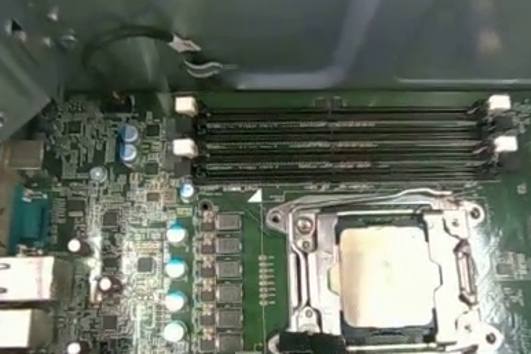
- width across the cpu at pixel (388, 276) (centimeters): 5
